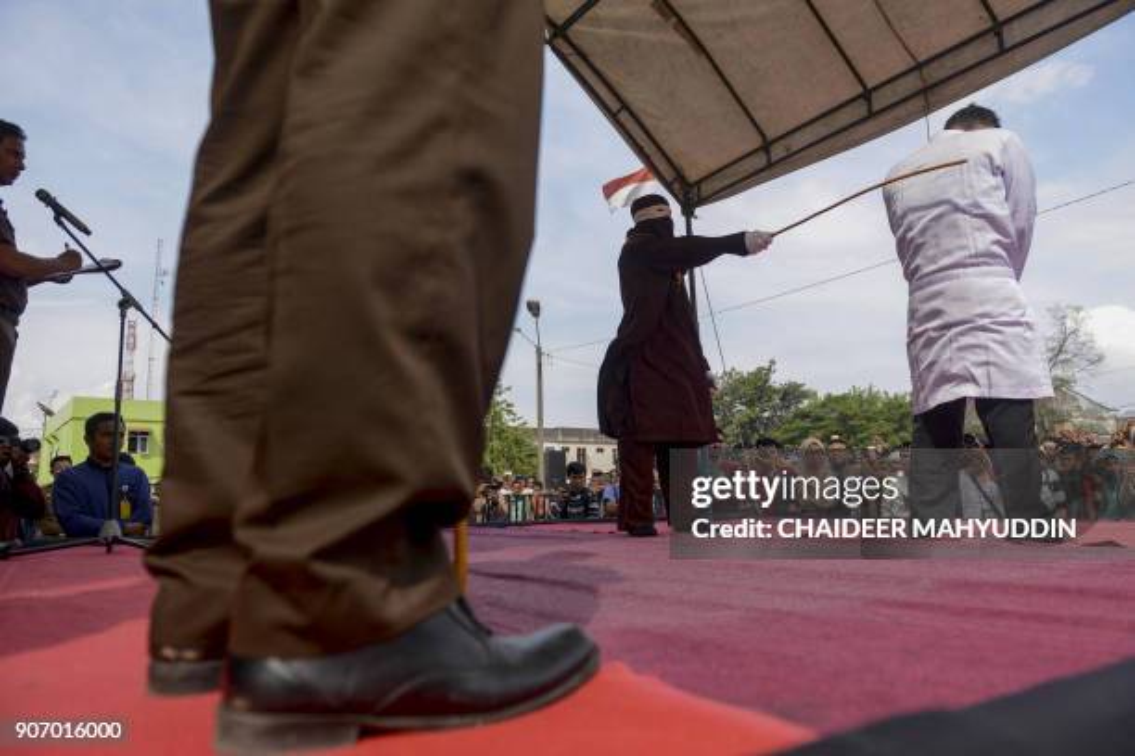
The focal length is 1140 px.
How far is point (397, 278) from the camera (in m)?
2.158
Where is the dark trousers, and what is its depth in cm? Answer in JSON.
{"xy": [1002, 454], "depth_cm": 444.1}
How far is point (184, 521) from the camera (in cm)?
241.4
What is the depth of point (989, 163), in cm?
451.3
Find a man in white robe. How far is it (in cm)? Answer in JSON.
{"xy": [969, 306], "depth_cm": 451.7}
